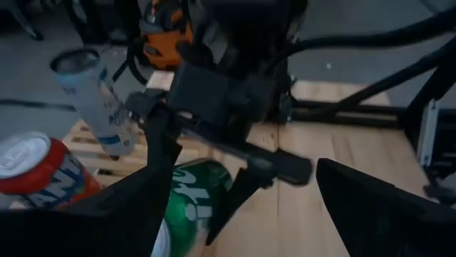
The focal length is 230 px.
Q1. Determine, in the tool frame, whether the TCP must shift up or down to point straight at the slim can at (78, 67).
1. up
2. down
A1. 1

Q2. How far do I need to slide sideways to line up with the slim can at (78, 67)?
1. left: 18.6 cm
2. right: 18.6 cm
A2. 1

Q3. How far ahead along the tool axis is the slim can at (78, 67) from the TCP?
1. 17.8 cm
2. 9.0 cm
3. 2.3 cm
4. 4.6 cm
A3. 1

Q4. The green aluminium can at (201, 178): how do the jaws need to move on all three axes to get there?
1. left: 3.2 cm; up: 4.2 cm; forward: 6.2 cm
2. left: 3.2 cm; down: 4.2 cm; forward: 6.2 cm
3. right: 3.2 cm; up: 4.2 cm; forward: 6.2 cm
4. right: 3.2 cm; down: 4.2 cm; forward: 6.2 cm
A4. 2

